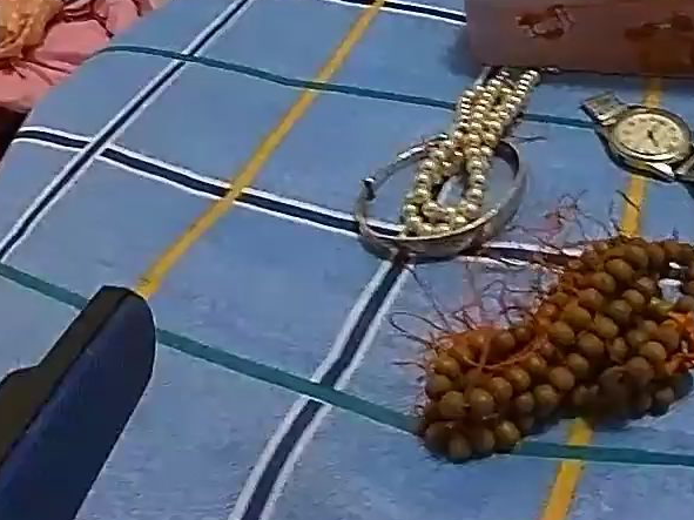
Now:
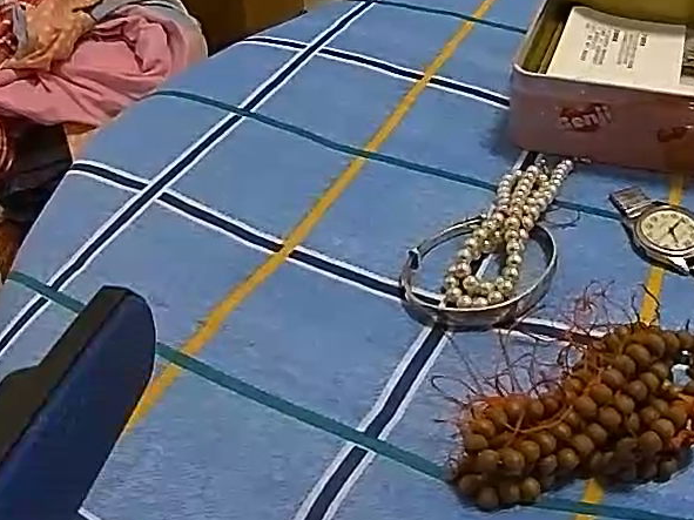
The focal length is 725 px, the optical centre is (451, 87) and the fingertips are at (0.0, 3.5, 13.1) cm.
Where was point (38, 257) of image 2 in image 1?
out of view
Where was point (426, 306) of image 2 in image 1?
[384, 239]
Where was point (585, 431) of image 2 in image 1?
[563, 363]
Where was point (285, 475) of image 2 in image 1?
[235, 438]
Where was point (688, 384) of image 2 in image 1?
[680, 300]
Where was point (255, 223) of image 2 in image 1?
[200, 169]
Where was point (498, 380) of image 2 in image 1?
[466, 313]
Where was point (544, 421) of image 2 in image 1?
[515, 355]
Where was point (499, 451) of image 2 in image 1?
[465, 392]
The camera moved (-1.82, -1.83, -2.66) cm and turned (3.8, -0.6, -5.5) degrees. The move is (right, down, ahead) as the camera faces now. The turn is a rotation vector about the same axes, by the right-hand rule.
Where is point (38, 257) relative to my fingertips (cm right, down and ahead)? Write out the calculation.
In image 1: out of view, so can't triangulate
Depth ≈ 29.2 cm
Right of the camera ≈ -19.3 cm
Down from the camera ≈ 8.0 cm
From the fingertips = (right, down, depth) - fingertips = (-19.3, 8.0, 29.2) - (0.0, 3.5, 13.1) = (-19.3, 4.5, 16.1) cm
Between the fingers? no
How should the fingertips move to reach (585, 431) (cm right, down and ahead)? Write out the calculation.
In image 1: (563, 363)
Lens distortion: too large to triangulate
Depth ≈ 21.3 cm
Right of the camera ≈ 4.3 cm
Down from the camera ≈ 11.2 cm
From the fingertips = (right, down, depth) - fingertips = (4.3, 11.2, 21.3) - (0.0, 3.5, 13.1) = (4.3, 7.7, 8.2) cm
Between the fingers? no
